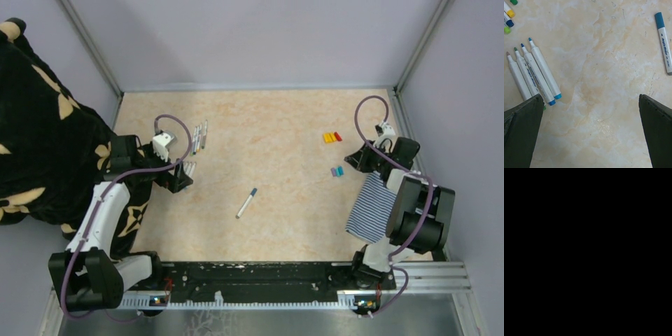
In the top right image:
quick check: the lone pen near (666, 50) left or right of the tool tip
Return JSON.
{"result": "right"}
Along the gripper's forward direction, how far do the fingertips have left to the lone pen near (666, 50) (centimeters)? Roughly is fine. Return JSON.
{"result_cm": 16}
